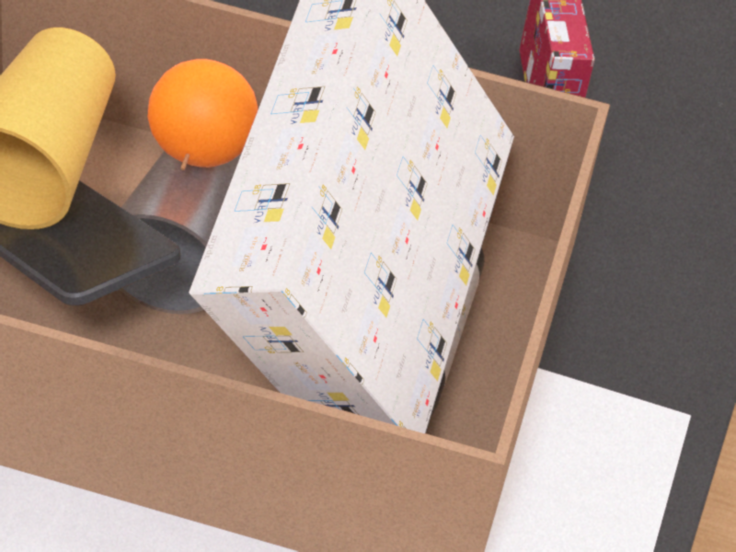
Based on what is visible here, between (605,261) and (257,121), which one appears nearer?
(257,121)

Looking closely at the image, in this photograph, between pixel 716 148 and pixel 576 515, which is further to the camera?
pixel 716 148

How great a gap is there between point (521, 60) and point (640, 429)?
1.127 ft

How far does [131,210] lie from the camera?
4.023 feet

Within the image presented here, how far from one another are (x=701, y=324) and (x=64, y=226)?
1.342 ft

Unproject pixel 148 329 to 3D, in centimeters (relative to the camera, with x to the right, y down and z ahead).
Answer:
(-13.3, 3.3, 126.0)

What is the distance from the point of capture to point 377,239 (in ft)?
3.63

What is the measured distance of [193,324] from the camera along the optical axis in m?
1.27

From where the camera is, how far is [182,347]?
4.110 ft

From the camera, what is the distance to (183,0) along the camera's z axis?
1.30 m

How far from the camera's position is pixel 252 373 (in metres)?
1.24

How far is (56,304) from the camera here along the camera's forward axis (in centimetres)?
126.6

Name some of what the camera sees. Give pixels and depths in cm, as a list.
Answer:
- box (557, 47): 138.6 cm
- cup (51, 120): 116.7 cm

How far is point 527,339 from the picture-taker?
1.29 meters

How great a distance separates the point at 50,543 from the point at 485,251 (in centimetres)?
35.6

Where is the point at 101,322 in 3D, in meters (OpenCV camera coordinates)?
(-0.161, 0.028, 1.260)

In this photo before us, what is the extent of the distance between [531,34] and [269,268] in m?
0.47

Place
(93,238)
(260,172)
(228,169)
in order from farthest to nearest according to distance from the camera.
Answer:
(228,169) > (93,238) > (260,172)
